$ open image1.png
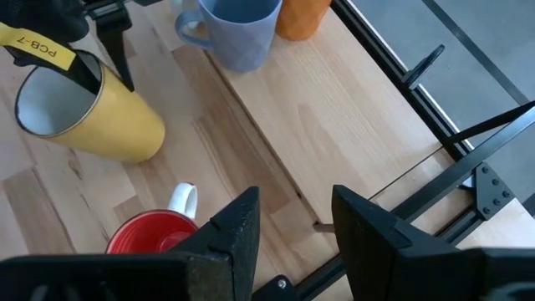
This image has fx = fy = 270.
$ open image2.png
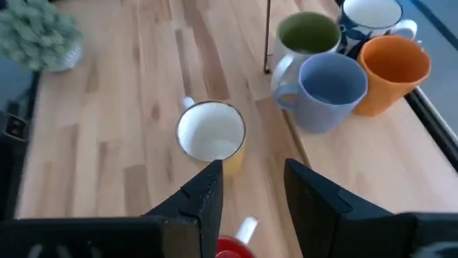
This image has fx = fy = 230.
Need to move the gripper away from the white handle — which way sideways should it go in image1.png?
right
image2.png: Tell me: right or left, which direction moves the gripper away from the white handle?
left
